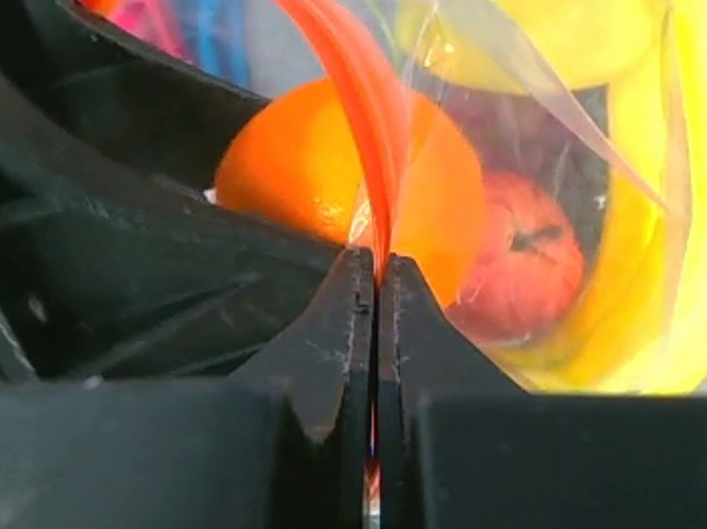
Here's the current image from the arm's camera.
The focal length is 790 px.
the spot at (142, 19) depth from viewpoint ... 385 millimeters
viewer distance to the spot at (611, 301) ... 269 millimeters
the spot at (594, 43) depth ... 267 millimeters
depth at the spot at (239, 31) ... 407 millimeters
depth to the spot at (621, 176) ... 272 millimeters
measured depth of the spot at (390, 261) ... 135 millimeters
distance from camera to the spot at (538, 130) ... 275 millimeters
